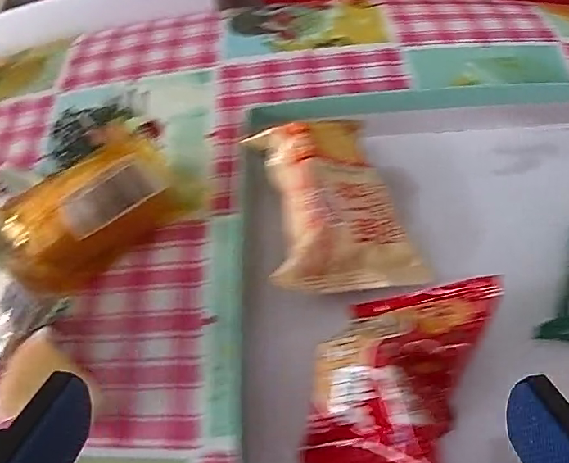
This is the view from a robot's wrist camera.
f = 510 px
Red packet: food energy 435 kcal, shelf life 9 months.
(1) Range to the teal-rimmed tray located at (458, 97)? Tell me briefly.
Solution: I'd say 26.6 centimetres.
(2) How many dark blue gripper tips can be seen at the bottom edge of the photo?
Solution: There are two dark blue gripper tips.
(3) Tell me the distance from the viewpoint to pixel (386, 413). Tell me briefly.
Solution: It's roughly 14.9 centimetres from the lens.
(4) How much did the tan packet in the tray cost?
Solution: The photo doesn't show what the tan packet cost, so I can't tell.
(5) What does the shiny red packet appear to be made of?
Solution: Thin plastic or foil film
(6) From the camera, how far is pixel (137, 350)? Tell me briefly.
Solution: The camera is 22.5 centimetres from pixel (137, 350).
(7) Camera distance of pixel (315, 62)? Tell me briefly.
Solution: Looks like 32.3 centimetres.
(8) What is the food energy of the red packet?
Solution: The red packet's food energy is 435 kcal.
